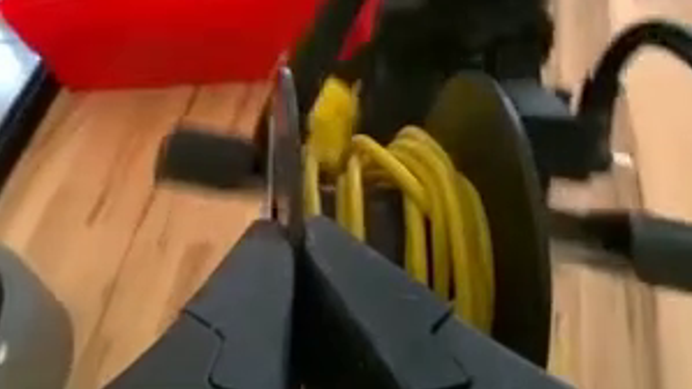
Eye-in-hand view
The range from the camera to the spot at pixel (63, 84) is 24.8 inches.
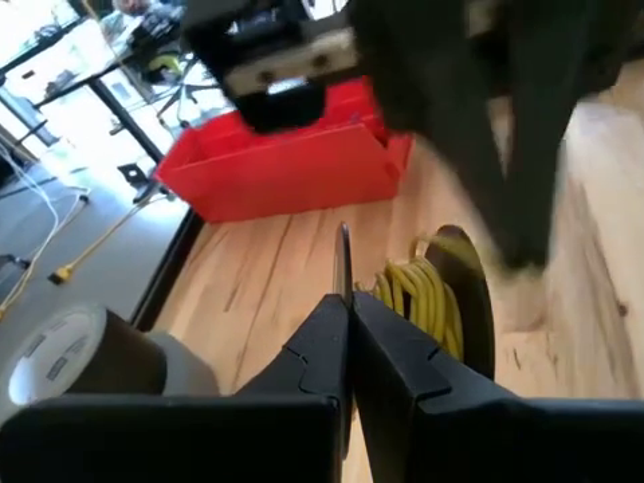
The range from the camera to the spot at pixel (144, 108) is 127.3 inches.
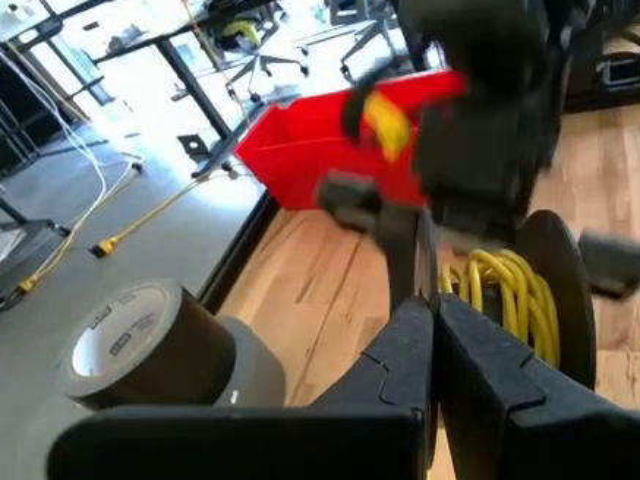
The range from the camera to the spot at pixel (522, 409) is 2.2 inches.
